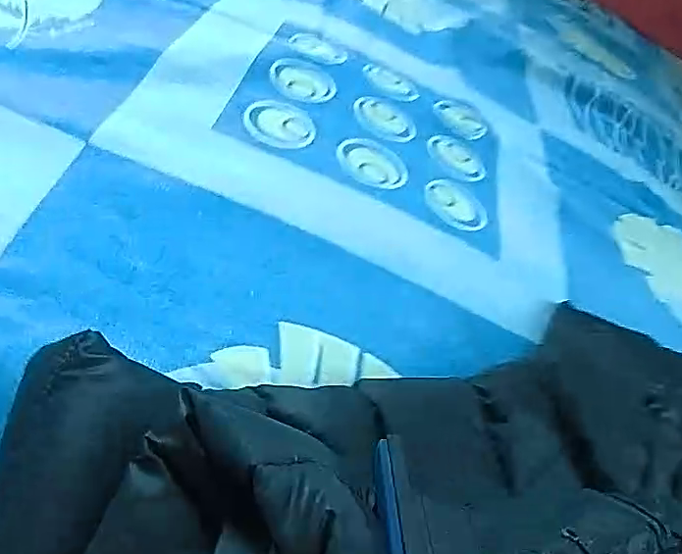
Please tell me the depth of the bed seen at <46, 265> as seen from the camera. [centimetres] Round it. Approximately 19 centimetres.
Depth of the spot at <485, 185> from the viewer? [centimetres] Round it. Approximately 34 centimetres.
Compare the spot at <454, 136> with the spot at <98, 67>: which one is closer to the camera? The spot at <98, 67>.
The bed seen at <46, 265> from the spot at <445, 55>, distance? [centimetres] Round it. Approximately 35 centimetres.
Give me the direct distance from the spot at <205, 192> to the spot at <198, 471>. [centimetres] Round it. Approximately 16 centimetres.
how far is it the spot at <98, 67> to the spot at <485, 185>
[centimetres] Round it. Approximately 22 centimetres.
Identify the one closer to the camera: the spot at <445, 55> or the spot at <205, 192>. The spot at <205, 192>.
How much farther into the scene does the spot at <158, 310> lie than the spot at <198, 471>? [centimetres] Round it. Approximately 10 centimetres.
